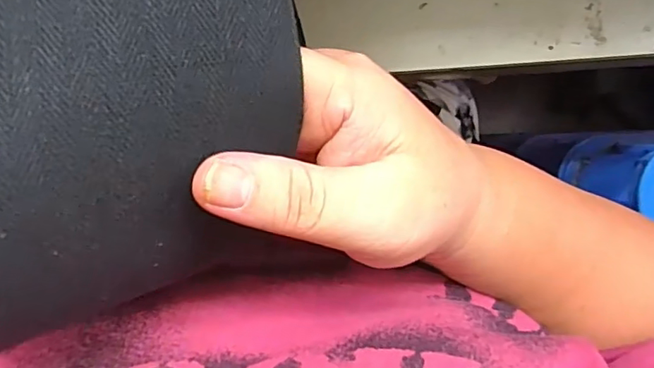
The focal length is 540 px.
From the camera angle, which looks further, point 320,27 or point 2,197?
point 320,27

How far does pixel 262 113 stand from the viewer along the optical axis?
0.501 feet

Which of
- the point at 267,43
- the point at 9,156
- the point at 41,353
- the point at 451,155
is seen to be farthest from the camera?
the point at 41,353

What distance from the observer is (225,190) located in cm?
14.6

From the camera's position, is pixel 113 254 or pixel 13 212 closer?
pixel 13 212

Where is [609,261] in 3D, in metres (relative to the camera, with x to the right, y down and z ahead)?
(0.124, 0.034, 0.238)

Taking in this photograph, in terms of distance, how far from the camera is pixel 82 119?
0.13 meters

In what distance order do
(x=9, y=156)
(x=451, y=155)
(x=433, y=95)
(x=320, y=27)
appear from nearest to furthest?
(x=9, y=156)
(x=451, y=155)
(x=320, y=27)
(x=433, y=95)

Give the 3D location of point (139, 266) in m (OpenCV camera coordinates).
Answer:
(-0.053, 0.023, 0.161)

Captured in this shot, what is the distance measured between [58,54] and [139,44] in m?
0.02

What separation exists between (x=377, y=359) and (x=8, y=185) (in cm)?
13.7

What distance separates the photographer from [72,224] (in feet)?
0.46

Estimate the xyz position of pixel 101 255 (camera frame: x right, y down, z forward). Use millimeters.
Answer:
(-59, 18, 149)

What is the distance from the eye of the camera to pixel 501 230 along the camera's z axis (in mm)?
206

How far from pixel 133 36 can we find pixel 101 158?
31 mm

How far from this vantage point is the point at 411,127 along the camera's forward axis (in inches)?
6.61

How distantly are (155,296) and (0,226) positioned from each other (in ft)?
0.29

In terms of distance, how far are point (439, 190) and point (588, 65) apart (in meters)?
0.24

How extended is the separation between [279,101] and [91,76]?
0.05 meters

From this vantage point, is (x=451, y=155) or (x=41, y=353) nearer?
(x=451, y=155)

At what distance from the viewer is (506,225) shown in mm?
207

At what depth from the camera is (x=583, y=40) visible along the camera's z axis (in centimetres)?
34.4

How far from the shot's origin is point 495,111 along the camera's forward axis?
1336 millimetres
